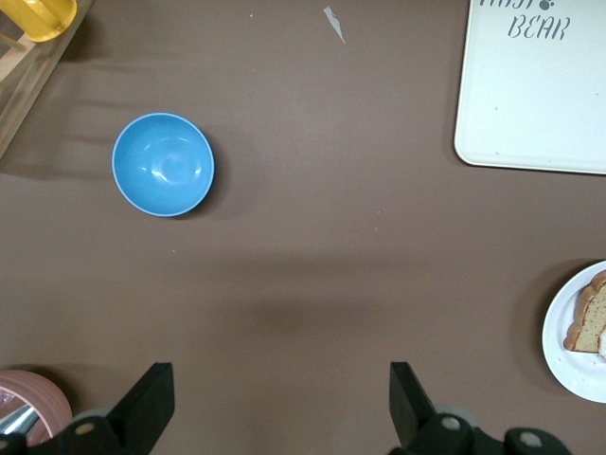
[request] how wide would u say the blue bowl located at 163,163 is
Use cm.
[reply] roughly 13.2 centimeters
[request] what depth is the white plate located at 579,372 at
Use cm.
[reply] Around 54.9 centimeters.
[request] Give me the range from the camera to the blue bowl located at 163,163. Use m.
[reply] 0.526 meters, roughly.
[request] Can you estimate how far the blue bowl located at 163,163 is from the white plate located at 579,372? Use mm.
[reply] 692 millimeters
